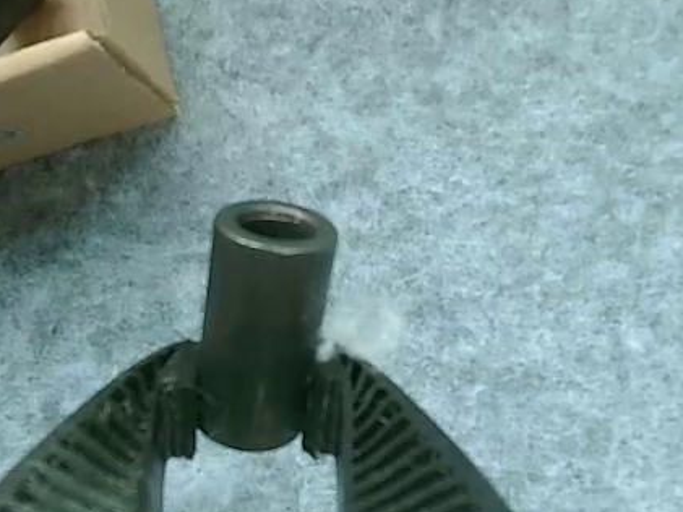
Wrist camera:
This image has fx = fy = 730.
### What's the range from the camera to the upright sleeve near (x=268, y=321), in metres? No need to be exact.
0.11

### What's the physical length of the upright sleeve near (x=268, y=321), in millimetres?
42

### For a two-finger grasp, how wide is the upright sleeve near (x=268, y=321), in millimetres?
19

